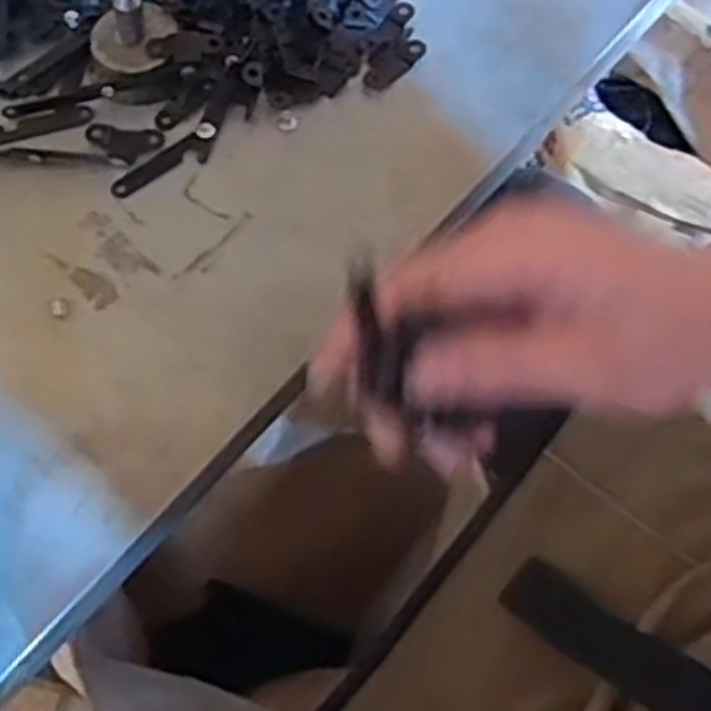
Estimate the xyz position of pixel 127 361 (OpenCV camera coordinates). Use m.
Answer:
(-0.087, 0.002, 0.351)

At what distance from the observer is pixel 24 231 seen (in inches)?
14.35

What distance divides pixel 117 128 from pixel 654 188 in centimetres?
77.7

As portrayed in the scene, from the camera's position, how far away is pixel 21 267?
0.359 metres

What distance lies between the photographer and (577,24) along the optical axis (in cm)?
42.3

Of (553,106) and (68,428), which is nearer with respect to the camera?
(68,428)

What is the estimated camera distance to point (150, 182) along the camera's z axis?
379 millimetres

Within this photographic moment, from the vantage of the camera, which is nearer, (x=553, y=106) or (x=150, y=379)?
(x=150, y=379)

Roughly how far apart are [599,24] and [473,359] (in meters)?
0.214

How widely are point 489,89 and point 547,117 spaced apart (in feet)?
0.090

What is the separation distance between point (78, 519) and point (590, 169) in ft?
2.806

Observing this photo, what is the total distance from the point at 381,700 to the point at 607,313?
32.4 centimetres

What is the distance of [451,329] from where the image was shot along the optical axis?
0.931 ft

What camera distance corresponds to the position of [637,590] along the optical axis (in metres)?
0.567

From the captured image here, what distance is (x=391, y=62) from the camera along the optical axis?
0.409 m

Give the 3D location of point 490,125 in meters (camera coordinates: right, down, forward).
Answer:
(0.057, -0.099, 0.402)

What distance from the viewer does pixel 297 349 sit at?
0.357 metres

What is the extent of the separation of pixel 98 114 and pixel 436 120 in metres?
0.147

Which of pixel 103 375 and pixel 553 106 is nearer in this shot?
pixel 103 375

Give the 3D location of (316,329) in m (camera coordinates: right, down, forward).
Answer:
(-0.016, -0.011, 0.360)

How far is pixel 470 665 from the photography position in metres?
0.569
